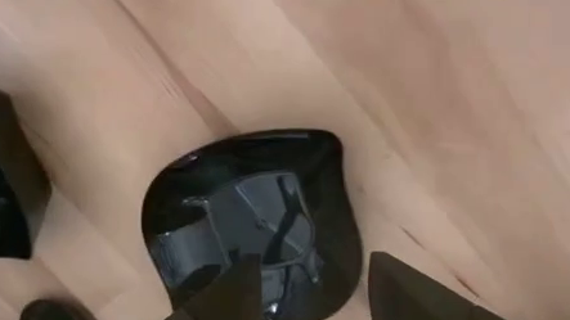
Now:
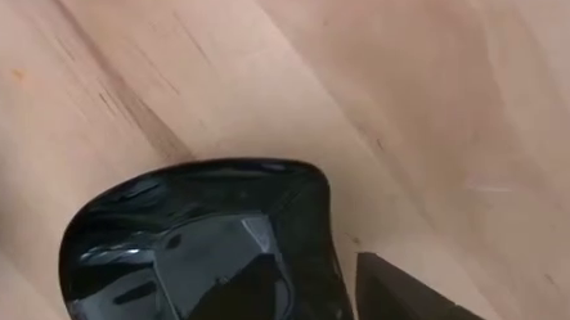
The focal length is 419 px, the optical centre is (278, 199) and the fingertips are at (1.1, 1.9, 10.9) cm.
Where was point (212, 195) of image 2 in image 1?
[255, 160]
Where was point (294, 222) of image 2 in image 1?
[316, 179]
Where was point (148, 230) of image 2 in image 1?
[206, 189]
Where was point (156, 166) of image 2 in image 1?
[210, 139]
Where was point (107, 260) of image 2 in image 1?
[178, 211]
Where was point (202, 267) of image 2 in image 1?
[245, 216]
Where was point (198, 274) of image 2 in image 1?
[242, 221]
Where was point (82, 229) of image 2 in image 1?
[159, 189]
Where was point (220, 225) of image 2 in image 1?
[260, 183]
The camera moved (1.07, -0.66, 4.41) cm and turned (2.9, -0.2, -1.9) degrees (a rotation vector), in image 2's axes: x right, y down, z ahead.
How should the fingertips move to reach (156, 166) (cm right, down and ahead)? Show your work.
Same point in image 1: (210, 139)
Lens distortion: small
Without the rotation = (210, 139) rotated by (-2.9, 0.2, 1.9) degrees = (214, 158)
Parallax in x = 214 - 156 = 58 px
Pixels from centre = 214 - 278 = -64 px
Depth = (focal length * move right - pixels from centre * move ahead) / parallax = (419 * 1.07 - (-64) * 4.41) / 58 = (448.33 - (-282.24)) / 58 = 730.57 / 58 = 12.6 cm
Right of the camera = (x - centre x) * depth / focal length = (156 - 278) * 12.6 / 419 = -3.7 cm
Down from the camera = (y - centre y) * depth / focal length = (166 - 199) * 12.6 / 419 = -1.0 cm
From the fingertips = (right, down, depth) - fingertips = (-3.7, -1.0, 12.6) - (1.1, 1.9, 10.9) = (-4.8, -2.9, 1.7) cm
Between the fingers? no
